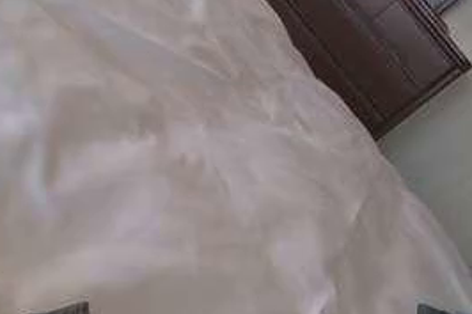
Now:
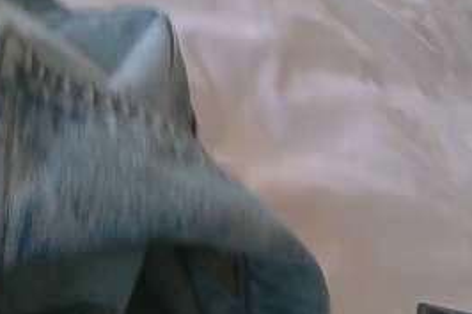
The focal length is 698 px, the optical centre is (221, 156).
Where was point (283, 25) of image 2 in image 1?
[48, 104]
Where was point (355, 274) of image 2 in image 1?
out of view
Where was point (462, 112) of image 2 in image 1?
[247, 134]
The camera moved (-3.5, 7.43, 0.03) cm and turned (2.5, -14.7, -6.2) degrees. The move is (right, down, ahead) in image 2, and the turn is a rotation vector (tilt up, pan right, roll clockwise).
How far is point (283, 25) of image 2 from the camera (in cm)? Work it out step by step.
Match in image 1: (48, 104)
Lens distortion: small
With the camera's turn undone = (48, 104) rotated by (-2.5, 14.7, 6.2) degrees = (235, 127)
Disparity in y = 127 - 25 = 102 px
Pixels from centre = 127 - 156 = -29 px
Depth = (focal length · move down - pixels from centre · move ahead) / disparity = (698 · 7.43 - (-29) · 0.03) / 102 = (5186.14 - (-0.87)) / 102 = 5187.01 / 102 = 50.9 cm
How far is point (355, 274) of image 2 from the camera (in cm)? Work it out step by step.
Match in image 1: out of view, so can't triangulate
Estimated depth ≈ 40.4 cm
